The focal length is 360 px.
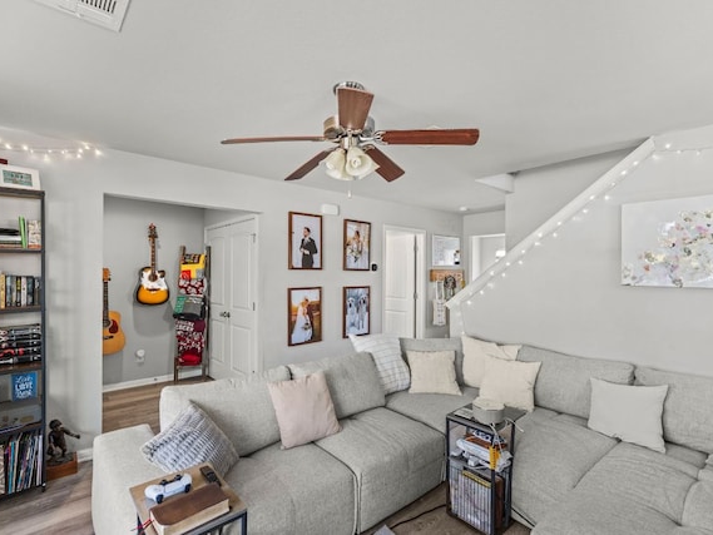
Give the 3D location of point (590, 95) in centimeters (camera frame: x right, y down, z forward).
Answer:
(128, -94, 203)

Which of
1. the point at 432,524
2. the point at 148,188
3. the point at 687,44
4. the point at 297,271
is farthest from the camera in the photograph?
the point at 297,271

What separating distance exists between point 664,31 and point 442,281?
4478 millimetres

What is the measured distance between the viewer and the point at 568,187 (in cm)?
339

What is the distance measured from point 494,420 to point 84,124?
10.3ft

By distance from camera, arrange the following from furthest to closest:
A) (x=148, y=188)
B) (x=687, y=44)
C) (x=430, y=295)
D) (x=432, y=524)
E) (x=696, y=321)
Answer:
(x=430, y=295) → (x=148, y=188) → (x=696, y=321) → (x=432, y=524) → (x=687, y=44)

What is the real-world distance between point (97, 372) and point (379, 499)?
236 centimetres

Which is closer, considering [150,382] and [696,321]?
[696,321]

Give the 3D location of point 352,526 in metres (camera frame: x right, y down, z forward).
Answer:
(-0.02, 1.36, 1.90)

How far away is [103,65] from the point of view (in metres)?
1.67

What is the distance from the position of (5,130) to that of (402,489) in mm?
3511

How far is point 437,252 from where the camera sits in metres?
5.76

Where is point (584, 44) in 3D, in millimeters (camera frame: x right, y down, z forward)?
(953, -935, 1555)

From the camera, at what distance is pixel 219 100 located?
80.0 inches

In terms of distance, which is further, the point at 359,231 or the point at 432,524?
the point at 359,231

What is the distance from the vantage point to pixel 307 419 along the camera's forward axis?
7.12 ft

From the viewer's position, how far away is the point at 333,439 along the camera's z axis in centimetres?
220

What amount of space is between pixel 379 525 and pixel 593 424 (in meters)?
1.51

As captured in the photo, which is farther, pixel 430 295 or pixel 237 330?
pixel 430 295

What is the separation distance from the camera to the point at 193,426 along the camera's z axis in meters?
1.73

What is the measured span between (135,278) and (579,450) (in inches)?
183

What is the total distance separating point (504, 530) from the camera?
6.56 feet

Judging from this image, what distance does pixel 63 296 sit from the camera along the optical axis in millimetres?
2657
